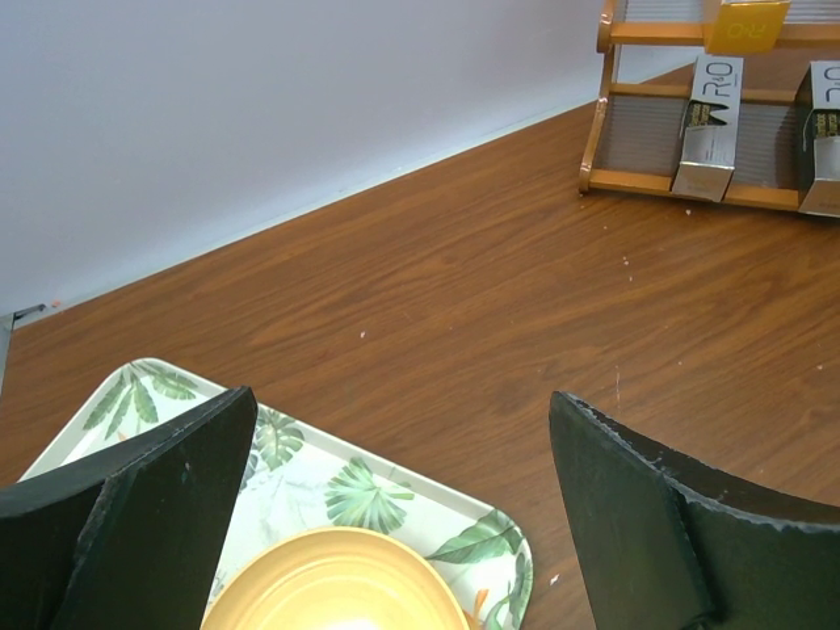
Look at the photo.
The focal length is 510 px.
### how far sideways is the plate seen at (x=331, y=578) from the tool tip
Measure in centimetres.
Left 6 cm

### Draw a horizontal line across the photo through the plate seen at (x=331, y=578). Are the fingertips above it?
Yes

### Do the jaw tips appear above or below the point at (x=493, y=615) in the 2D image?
Above

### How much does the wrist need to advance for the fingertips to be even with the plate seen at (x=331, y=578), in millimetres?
25 mm

